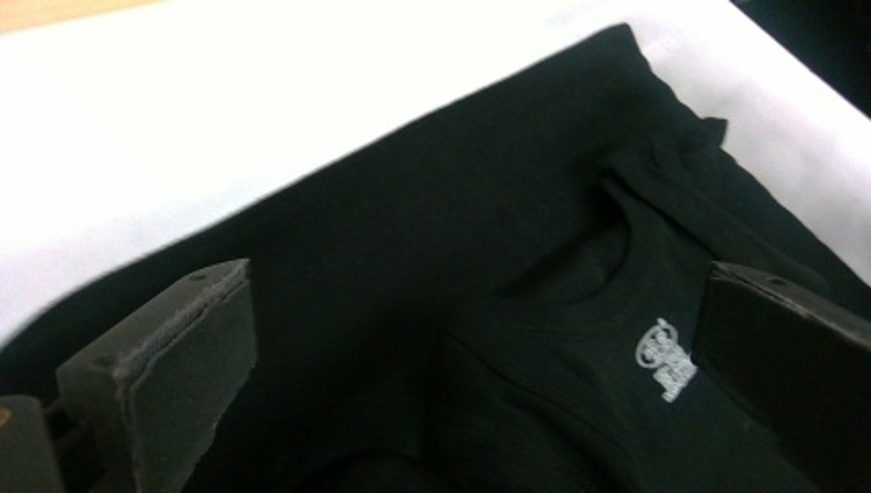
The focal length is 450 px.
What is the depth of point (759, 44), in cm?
40.5
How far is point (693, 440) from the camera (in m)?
0.18
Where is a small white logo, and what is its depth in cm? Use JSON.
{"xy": [668, 360], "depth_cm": 20.1}
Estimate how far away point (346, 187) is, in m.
0.18
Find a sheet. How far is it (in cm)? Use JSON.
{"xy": [257, 114], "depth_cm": 19.2}
